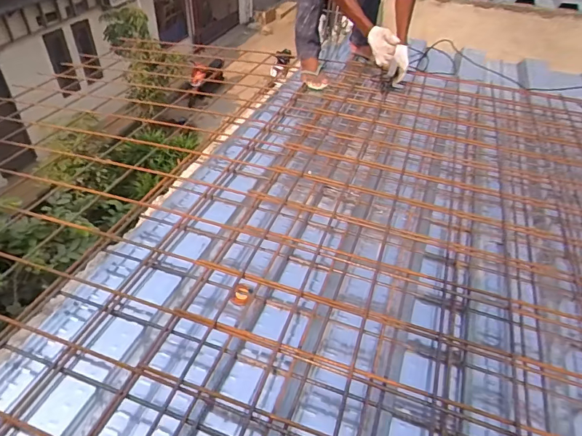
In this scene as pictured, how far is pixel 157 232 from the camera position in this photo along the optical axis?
1.246 meters

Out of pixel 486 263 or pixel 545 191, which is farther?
pixel 545 191

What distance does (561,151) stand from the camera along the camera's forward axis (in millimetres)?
1596

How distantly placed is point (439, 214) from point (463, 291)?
0.305 meters

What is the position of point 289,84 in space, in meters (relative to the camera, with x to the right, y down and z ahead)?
(-0.009, -0.654, 2.007)

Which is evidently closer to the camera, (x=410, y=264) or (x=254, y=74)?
(x=410, y=264)

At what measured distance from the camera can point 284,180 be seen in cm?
143.3

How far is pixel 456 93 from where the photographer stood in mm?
1927

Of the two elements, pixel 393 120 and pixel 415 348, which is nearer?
pixel 415 348

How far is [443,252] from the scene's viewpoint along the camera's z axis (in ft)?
3.609

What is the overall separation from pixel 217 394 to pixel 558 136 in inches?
66.18

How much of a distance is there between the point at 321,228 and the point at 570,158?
3.555 feet

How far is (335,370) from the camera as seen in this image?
0.828 meters

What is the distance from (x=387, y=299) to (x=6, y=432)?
2.687ft

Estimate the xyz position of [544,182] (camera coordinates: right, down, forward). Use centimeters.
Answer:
(87.0, -12.4, 140.5)

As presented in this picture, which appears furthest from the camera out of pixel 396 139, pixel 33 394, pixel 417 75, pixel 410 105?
pixel 417 75

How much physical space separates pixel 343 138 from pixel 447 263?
2.186 ft

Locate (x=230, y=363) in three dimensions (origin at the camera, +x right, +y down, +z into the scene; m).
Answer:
(-0.122, 0.296, 0.832)

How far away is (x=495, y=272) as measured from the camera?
1.106 metres

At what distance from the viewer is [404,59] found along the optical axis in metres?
1.859

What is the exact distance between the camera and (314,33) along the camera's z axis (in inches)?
75.98

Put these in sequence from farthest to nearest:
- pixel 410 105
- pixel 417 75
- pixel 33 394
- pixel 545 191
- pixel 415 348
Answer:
1. pixel 417 75
2. pixel 410 105
3. pixel 545 191
4. pixel 415 348
5. pixel 33 394

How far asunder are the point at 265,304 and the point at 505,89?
5.883ft
